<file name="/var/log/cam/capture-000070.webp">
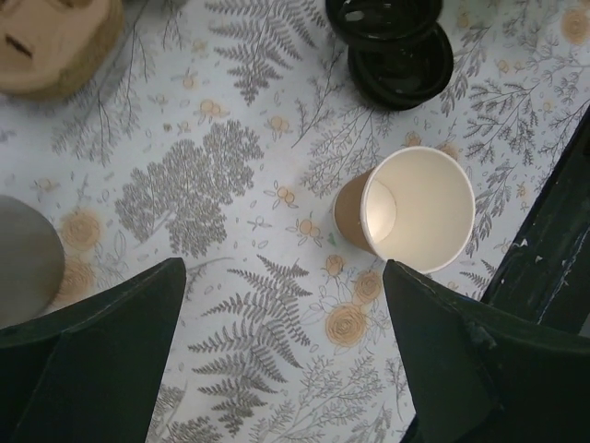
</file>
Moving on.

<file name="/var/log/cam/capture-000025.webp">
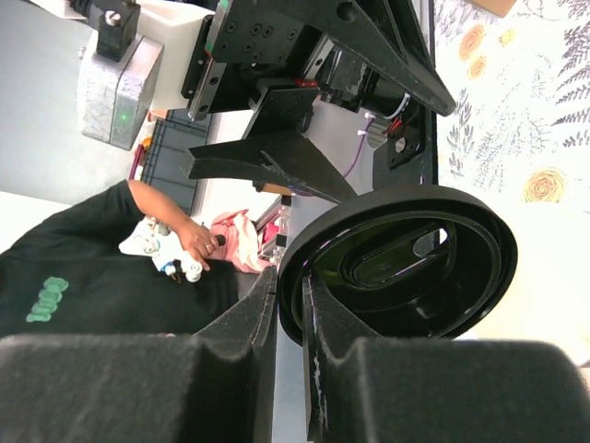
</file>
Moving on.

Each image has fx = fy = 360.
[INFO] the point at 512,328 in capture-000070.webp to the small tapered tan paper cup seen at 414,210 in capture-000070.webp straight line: 25 cm
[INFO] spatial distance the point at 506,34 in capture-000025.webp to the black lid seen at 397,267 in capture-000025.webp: 34 cm
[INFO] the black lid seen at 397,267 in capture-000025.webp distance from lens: 16 cm
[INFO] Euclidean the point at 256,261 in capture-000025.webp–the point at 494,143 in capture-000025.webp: 81 cm
